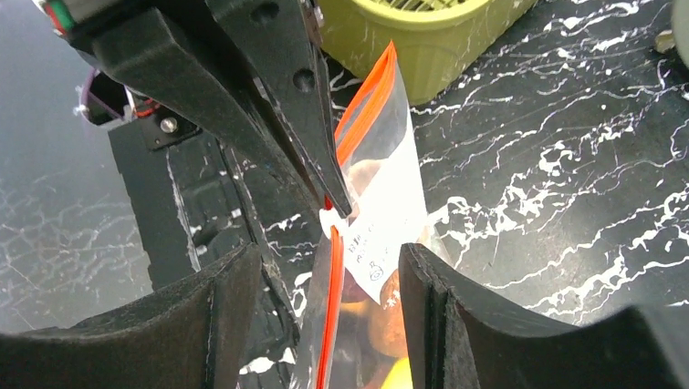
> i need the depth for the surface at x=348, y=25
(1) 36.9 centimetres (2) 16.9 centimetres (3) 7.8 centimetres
1
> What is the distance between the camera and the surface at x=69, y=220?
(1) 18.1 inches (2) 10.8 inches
1
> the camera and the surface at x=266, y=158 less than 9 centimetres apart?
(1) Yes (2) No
2
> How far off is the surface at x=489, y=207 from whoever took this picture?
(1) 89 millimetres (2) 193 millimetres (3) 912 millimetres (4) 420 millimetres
4
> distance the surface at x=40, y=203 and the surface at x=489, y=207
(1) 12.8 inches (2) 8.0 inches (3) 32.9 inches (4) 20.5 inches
4
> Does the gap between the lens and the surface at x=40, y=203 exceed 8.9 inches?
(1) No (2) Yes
2
